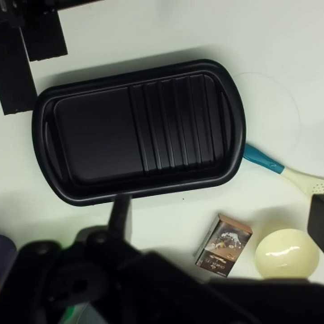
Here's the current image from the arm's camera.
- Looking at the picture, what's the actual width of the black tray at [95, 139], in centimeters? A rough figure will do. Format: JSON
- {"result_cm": 15}
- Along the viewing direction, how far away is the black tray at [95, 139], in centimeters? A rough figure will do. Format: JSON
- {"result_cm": 43}
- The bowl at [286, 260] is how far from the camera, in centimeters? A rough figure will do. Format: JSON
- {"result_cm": 45}
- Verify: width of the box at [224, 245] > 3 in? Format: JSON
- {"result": false}
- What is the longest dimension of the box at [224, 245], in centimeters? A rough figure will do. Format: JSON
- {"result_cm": 8}
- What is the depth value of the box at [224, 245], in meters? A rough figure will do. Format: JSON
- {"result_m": 0.44}
